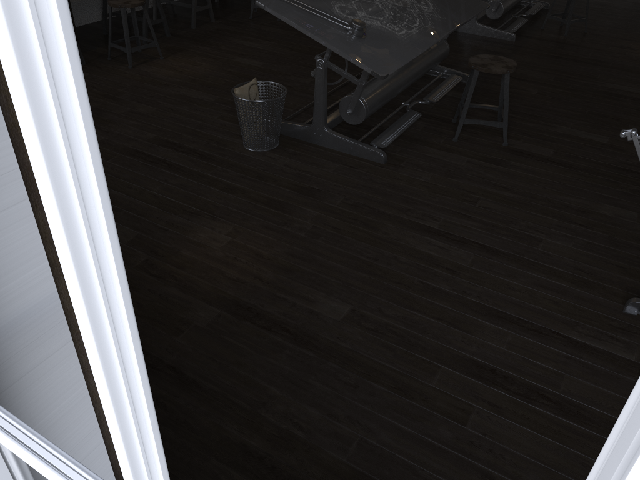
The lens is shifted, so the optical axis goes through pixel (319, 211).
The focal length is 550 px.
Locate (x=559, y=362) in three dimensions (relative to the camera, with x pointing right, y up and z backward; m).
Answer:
(0.95, -0.60, -2.19)

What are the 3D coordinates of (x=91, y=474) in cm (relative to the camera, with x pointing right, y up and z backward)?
(-21, -25, -52)

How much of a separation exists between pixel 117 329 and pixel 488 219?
288 centimetres

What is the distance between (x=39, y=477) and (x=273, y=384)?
1256 mm

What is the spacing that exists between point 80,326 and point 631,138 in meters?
1.58

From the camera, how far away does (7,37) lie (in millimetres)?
226

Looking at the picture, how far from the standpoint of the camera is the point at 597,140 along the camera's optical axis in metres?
3.89

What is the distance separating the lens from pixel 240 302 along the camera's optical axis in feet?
7.95

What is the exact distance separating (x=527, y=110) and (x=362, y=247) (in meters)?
2.29

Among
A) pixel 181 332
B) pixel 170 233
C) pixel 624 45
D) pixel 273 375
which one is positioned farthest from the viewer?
pixel 624 45

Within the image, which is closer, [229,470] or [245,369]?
[229,470]

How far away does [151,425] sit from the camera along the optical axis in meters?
0.38

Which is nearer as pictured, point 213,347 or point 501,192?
point 213,347

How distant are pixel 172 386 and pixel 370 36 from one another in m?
2.34

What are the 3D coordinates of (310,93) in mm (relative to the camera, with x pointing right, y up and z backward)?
(-78, 953, -4485)

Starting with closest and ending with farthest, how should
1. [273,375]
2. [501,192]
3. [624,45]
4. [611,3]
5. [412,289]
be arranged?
[273,375] < [412,289] < [501,192] < [624,45] < [611,3]

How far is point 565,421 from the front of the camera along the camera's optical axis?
1.96 meters

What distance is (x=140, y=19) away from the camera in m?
5.52

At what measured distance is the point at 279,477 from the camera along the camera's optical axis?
1762 millimetres

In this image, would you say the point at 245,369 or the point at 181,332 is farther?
the point at 181,332

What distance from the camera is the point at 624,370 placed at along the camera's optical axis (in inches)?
85.3

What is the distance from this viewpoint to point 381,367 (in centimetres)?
214

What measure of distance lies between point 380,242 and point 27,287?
2204 mm
